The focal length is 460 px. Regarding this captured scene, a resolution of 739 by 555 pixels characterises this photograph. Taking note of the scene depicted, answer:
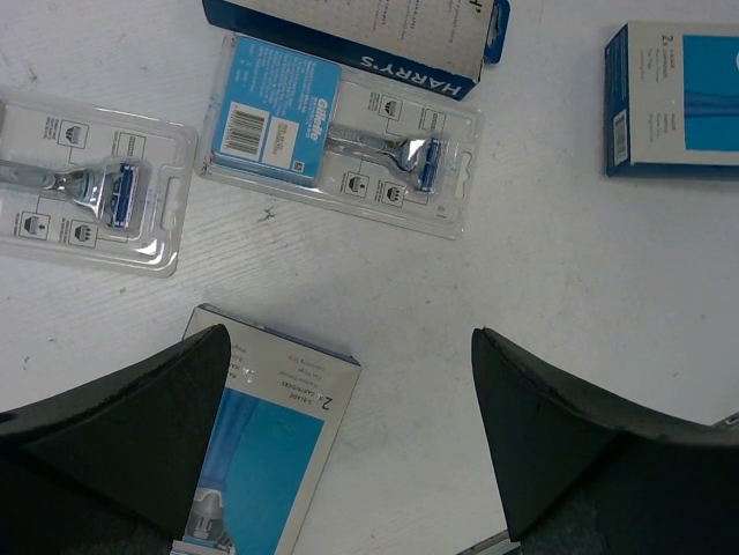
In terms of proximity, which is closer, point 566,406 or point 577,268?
point 566,406

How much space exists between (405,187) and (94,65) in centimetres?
22.2

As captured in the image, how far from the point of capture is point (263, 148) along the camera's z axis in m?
0.29

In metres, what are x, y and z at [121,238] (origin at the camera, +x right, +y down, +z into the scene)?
(-0.159, -0.028, 0.291)

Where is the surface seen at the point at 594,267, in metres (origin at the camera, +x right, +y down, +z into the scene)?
(0.187, -0.012, 0.371)

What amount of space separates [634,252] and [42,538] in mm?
420

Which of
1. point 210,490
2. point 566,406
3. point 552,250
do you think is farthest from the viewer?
point 552,250

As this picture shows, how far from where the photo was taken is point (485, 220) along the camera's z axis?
0.35m

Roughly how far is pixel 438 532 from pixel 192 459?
0.28 meters

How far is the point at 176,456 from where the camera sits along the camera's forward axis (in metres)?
0.11

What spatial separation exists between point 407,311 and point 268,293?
0.332ft

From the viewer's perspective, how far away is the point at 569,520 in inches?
3.09

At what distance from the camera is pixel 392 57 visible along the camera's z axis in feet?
1.00

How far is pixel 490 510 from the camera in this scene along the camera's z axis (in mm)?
351

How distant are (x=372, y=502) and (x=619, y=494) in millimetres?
299

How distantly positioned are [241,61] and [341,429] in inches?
10.12

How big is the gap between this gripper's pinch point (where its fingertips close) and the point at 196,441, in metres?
0.06

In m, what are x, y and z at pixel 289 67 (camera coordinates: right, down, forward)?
(-0.051, -0.141, 0.296)

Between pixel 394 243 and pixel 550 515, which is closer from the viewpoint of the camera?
pixel 550 515

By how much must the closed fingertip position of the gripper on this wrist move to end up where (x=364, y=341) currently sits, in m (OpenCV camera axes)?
(0.003, 0.026, 0.180)

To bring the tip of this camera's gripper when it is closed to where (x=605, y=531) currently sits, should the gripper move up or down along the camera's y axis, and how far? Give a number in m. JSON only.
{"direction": "down", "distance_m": 0.021}

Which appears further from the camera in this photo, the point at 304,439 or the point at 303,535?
the point at 303,535

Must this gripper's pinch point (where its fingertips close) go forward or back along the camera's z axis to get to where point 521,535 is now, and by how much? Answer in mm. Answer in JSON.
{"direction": "back", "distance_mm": 47}

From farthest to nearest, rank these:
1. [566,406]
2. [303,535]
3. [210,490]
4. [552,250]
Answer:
[552,250] → [303,535] → [210,490] → [566,406]

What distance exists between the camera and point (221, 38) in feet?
1.01

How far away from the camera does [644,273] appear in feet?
1.25

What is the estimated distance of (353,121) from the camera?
12.87 inches
